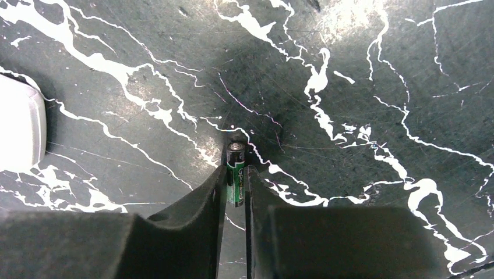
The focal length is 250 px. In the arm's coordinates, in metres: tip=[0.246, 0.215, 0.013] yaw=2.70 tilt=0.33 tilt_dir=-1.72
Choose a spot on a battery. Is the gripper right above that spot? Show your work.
Battery: at (235, 149)
Spot straight below the gripper: (234, 171)
Error right in the picture ~ 0.001 m
Error up in the picture ~ 0.017 m
Picture right, in the arm's axes = (cos(yaw), sin(yaw)) = (cos(2.70), sin(2.70)) = (-0.904, 0.427)
Picture up, in the arm's axes = (-sin(yaw), cos(yaw)) = (-0.427, -0.904)
Move = error right * picture right + error up * picture up = 0.001 * (-0.904, 0.427) + 0.017 * (-0.427, -0.904) = (-0.008, -0.015) m
Goal = tip + move = (0.246, 0.215) + (-0.008, -0.015) = (0.238, 0.200) m
Distance to move = sqrt((-0.008)**2 + (-0.015)**2) = 0.017 m
Lined up (within 0.02 m)? 0.017 < 0.02, so yes
